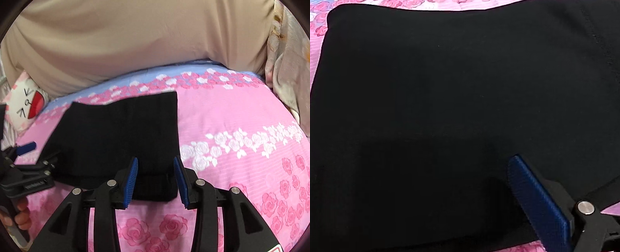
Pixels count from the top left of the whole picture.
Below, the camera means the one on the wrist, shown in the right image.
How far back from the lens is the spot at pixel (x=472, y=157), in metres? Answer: Approximately 0.145 m.
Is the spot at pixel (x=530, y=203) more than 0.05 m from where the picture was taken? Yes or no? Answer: yes
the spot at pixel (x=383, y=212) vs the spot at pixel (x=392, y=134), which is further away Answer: The spot at pixel (x=392, y=134) sits farther back.
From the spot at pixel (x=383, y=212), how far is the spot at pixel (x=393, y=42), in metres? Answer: About 0.131 m.
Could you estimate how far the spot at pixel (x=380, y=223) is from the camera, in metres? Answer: Its depth is about 0.124 m.
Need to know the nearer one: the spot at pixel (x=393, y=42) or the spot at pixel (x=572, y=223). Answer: Going with the spot at pixel (x=572, y=223).
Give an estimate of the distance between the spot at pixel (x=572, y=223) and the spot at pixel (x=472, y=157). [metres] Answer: About 0.080 m apart.
